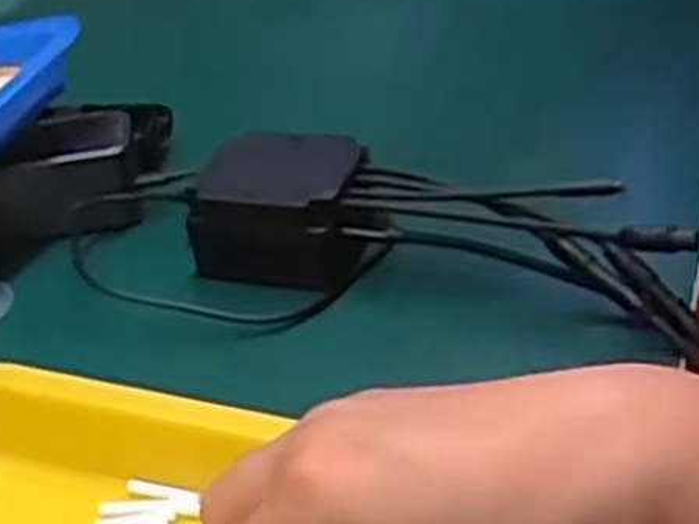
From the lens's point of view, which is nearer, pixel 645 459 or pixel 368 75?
pixel 645 459

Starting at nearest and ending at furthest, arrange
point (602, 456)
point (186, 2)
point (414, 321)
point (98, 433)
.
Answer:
point (602, 456), point (98, 433), point (414, 321), point (186, 2)

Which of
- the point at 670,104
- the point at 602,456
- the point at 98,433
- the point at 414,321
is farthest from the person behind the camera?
the point at 670,104

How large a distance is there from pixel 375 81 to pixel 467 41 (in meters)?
0.108

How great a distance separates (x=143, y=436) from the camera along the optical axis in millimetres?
448

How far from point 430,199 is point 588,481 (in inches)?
9.52

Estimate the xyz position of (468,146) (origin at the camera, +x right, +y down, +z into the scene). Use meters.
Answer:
(0.137, -0.133, 1.325)

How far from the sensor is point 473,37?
3.820 feet

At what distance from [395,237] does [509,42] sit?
67.8 centimetres

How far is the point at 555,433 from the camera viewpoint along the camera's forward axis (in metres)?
0.322

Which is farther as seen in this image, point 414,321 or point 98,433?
point 414,321

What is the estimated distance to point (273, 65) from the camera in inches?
47.82

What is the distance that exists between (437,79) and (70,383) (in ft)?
2.696

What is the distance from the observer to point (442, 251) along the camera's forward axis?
55.2cm

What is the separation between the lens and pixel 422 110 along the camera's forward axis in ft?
4.149

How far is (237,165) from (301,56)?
636 mm

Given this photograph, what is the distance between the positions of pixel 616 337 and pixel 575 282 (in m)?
0.030

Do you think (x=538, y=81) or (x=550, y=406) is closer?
(x=550, y=406)

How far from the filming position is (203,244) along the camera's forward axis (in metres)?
0.574

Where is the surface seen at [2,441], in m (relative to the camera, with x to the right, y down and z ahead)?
(-0.140, 0.072, 0.458)

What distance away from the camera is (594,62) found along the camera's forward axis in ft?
4.091

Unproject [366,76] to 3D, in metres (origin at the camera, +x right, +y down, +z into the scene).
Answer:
(0.018, -0.196, 1.209)

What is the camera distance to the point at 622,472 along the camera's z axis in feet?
1.056
